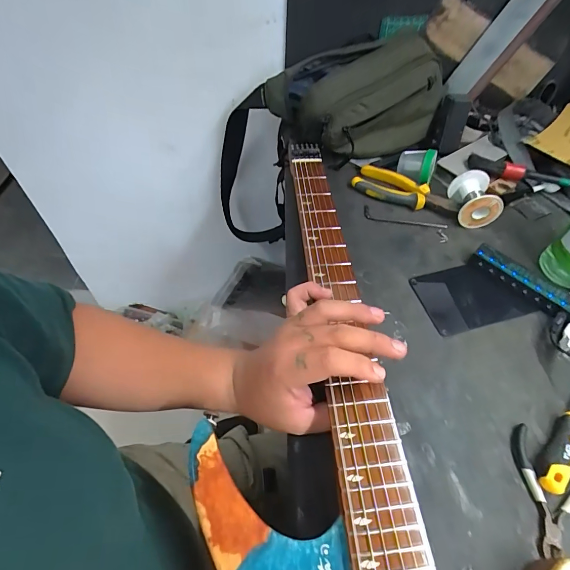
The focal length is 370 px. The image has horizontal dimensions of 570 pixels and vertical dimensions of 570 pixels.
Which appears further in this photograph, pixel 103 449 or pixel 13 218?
pixel 13 218

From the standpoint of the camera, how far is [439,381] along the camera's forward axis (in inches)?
14.96

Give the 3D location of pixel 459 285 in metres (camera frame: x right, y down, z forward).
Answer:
(0.210, 0.000, 0.442)

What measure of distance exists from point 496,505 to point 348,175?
43.5 centimetres

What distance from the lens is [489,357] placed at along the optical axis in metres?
0.393

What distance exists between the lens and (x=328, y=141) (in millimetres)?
535

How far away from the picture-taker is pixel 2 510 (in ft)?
0.576

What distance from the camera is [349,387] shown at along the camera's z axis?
0.316m

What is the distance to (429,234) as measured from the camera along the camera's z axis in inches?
19.55

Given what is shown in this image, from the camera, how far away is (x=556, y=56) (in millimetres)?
587

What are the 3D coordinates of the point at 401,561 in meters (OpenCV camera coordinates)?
(0.077, 0.183, 0.244)

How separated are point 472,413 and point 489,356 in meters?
0.069

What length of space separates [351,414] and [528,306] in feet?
0.889

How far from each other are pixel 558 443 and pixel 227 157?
646mm

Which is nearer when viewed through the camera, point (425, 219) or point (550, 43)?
point (425, 219)

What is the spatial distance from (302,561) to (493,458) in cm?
19.8

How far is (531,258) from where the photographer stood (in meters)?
0.481

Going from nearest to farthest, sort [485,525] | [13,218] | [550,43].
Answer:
1. [485,525]
2. [550,43]
3. [13,218]

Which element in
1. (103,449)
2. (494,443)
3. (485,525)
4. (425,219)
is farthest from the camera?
(425,219)

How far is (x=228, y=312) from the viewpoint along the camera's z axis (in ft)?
3.479

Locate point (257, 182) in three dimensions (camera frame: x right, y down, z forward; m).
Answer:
(-0.061, -0.225, 0.810)

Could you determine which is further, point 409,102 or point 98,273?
point 98,273

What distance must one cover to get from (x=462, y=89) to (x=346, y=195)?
0.849 ft
